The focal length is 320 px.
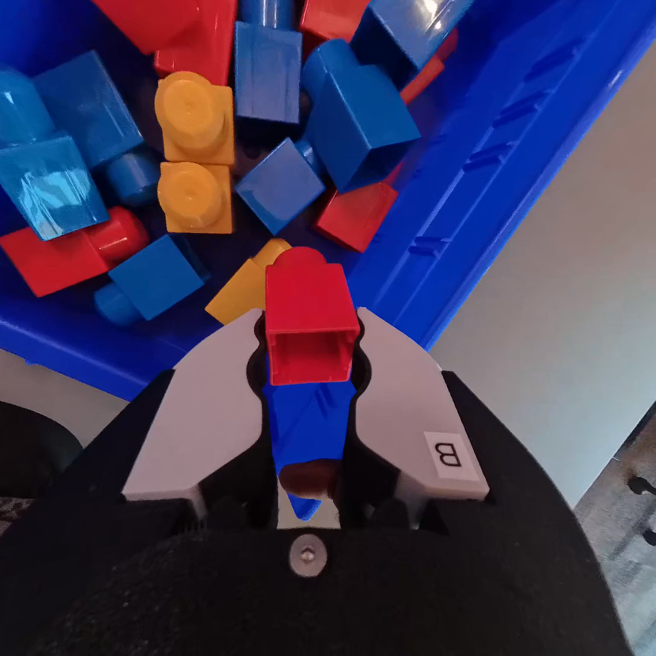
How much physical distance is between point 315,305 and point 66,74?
149 mm

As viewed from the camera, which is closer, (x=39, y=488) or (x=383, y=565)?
(x=383, y=565)

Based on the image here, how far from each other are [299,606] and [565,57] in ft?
0.67

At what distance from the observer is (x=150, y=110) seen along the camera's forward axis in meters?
0.17

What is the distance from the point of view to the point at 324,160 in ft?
0.52

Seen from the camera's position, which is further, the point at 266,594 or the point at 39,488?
the point at 39,488

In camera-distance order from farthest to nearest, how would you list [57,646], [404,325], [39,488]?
[39,488], [404,325], [57,646]

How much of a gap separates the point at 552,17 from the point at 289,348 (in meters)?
0.20

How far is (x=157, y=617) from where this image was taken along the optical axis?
42 mm

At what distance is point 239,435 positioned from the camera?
2.84 inches

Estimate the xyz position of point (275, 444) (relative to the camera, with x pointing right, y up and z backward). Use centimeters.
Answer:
(-3.3, -7.1, -19.2)

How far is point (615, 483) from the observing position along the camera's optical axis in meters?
1.42

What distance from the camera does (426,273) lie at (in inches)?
5.88

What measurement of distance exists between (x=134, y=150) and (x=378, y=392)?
0.16 meters

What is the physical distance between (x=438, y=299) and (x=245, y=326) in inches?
3.11

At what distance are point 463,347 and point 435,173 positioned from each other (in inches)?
5.18

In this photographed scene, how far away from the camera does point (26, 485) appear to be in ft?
0.64

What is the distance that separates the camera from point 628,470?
1.41 meters

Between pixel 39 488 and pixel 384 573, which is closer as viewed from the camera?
pixel 384 573

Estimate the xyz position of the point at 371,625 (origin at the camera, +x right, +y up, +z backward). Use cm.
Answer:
(0.6, -4.0, -4.3)

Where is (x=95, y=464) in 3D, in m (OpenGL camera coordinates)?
(-0.049, -0.028, -0.064)

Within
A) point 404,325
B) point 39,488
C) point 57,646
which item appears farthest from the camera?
point 39,488

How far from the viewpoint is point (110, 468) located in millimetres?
64
